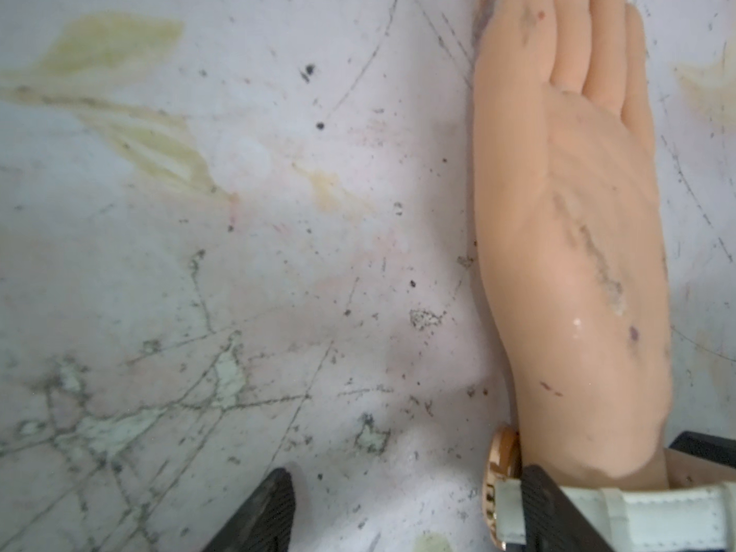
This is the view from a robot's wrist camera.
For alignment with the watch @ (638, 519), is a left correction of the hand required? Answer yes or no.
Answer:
No
